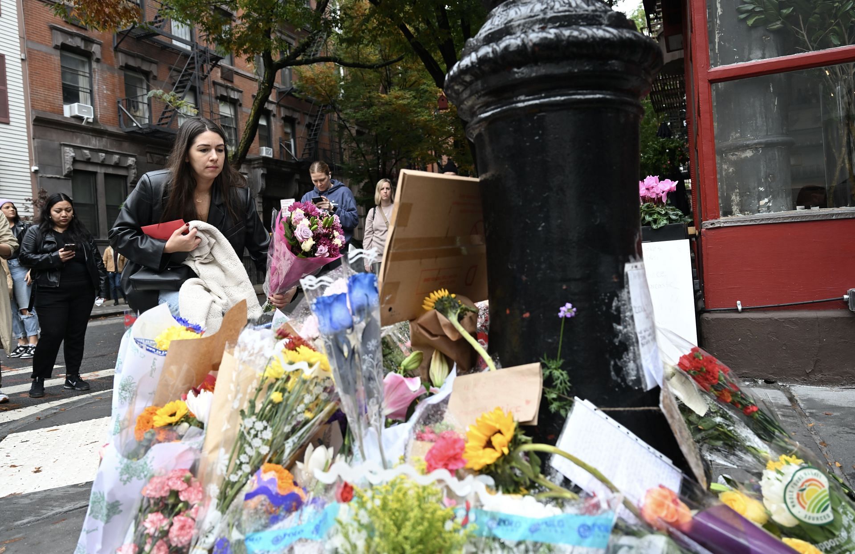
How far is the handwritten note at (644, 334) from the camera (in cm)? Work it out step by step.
Edges: (635, 262), (654, 386)
Physical span ≈ 35.9 cm
Span in the image = sqrt((654 - 635)^2 + (386 - 262)^2) = 125 px
Focal length ≈ 640 px
Distance = focal length * physical span / span in the image = 640 * 35.9 / 125 = 183.8 cm
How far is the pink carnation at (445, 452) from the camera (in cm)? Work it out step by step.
Edges: (452, 430), (452, 474)
Physical span ≈ 9.6 cm
Span in the image = 474 - 430 = 44 px
Distance = focal length * physical span / span in the image = 640 * 9.6 / 44 = 139.6 cm
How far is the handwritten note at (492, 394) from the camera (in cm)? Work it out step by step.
Edges: (447, 404), (542, 393)
Physical span ≈ 23.9 cm
Span in the image = sqrt((542 - 447)^2 + (404 - 393)^2) = 96 px
Distance = focal length * physical span / span in the image = 640 * 23.9 / 96 = 159.3 cm
